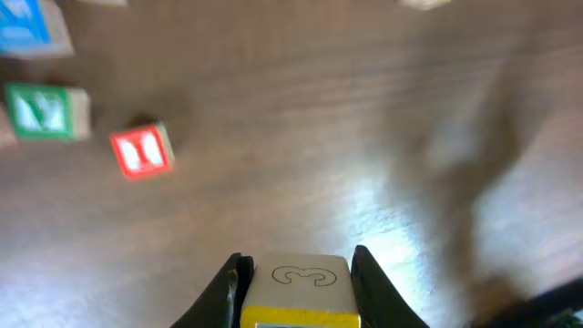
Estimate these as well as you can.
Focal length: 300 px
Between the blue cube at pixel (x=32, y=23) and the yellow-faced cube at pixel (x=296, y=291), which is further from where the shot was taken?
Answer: blue cube
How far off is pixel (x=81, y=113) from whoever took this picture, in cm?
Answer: 19.8
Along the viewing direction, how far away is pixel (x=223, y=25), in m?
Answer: 0.223
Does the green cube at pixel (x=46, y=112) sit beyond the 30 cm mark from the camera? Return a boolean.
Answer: false
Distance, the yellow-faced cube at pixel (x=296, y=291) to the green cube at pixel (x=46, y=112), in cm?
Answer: 19.5
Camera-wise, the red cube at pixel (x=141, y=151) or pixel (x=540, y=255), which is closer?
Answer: red cube at pixel (x=141, y=151)
